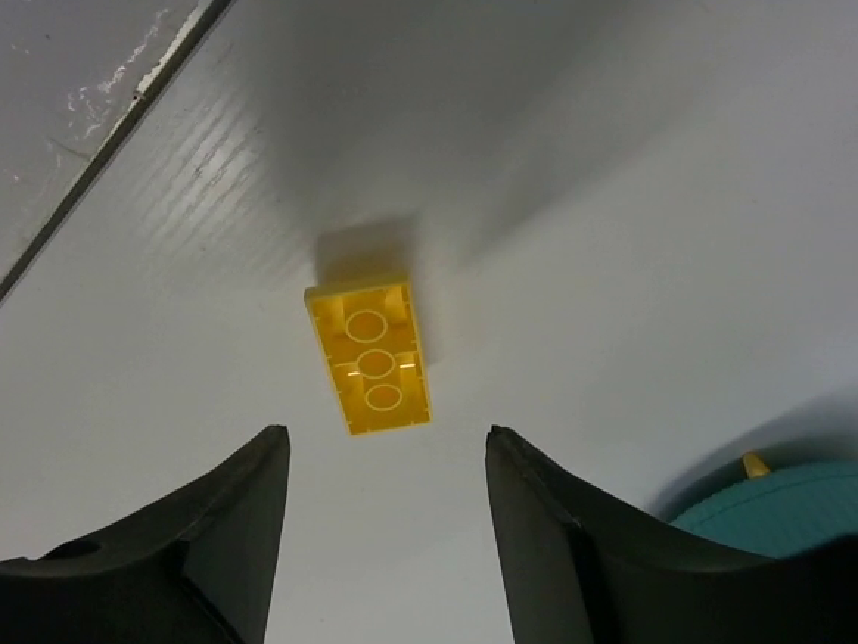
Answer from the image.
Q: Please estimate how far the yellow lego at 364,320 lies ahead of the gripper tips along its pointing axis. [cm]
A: 4.2 centimeters more.
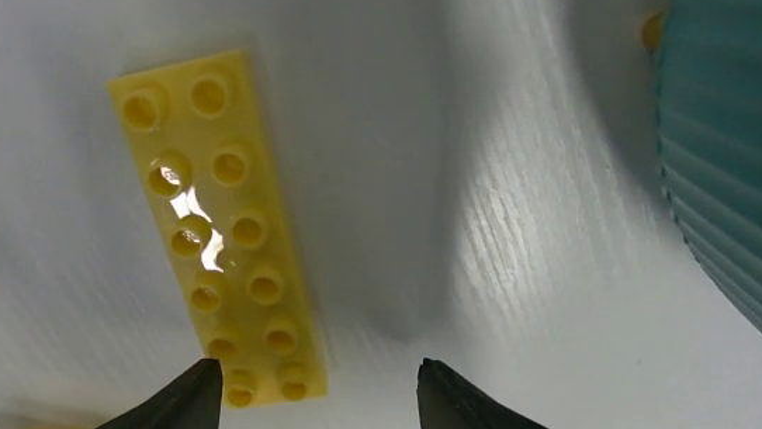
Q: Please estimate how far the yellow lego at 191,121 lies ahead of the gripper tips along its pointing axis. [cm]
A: 3.0 centimeters more.
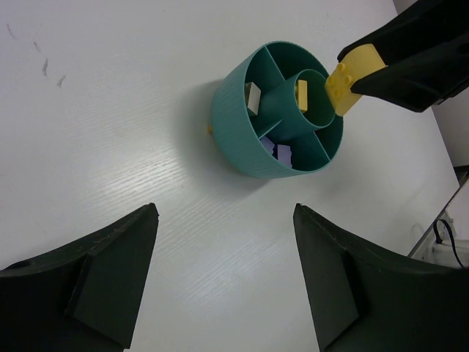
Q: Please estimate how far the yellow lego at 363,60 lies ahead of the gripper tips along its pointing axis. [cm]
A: 15.5 centimeters more.
